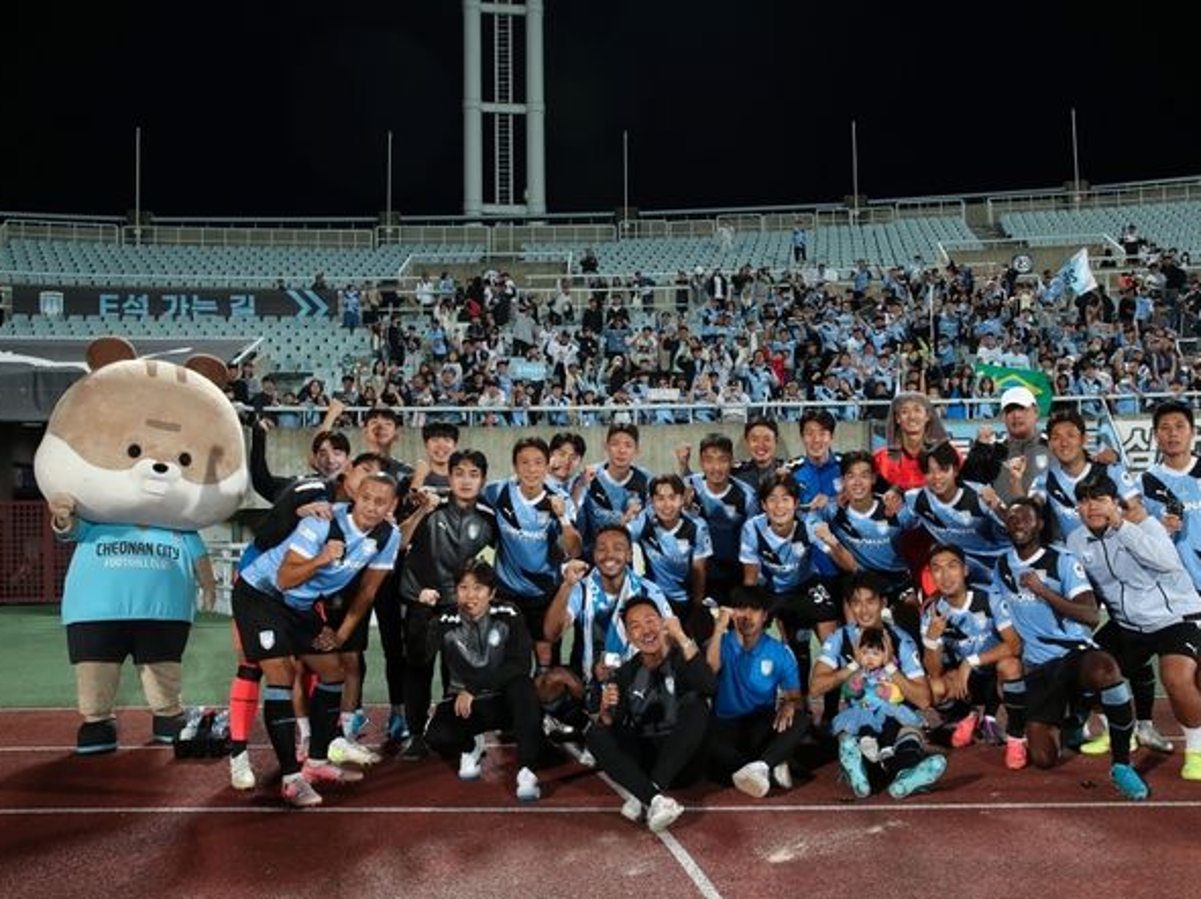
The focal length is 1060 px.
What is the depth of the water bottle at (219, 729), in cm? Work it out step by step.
Endpoints: (219, 709), (220, 756)
Actual size: about 30.8 cm
Size in the image = sqrt((220 - 219)^2 + (756 - 709)^2) = 47 px
Distance from the camera = focal length * actual size / size in the image = 1060 * 30.8 / 47 = 694.6 cm
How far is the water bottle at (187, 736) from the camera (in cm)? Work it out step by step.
Endpoints: (192, 707), (182, 759)
Actual size: about 34.5 cm
Size in the image = sqrt((192 - 182)^2 + (759 - 707)^2) = 53 px
Distance from the camera = focal length * actual size / size in the image = 1060 * 34.5 / 53 = 690.0 cm
